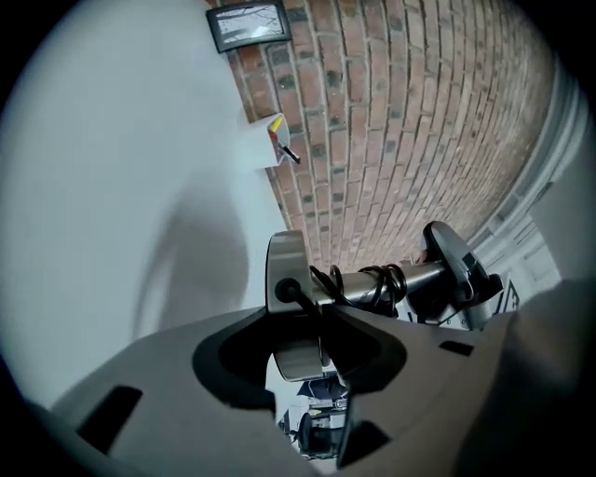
[request] Camera-to-spot at pixel x=332, y=220 range (cm)?
[reply] roughly 61.5 cm
[request] What is the depth value of the spot at pixel x=350, y=265 (cm)?
[reply] roughly 102.2 cm
[request] Give the depth of the spot at pixel x=179, y=323 relative to the camera. Report lengths in cm.
[reply] roughly 8.8 cm
